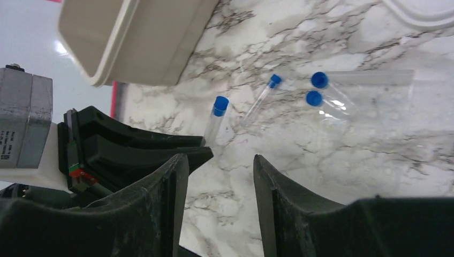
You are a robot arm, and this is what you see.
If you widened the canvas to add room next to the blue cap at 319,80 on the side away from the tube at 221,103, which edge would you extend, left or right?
right
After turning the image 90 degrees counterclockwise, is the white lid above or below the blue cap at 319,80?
above
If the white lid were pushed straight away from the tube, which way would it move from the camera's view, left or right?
right
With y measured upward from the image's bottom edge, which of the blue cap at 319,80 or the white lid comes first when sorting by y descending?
the white lid
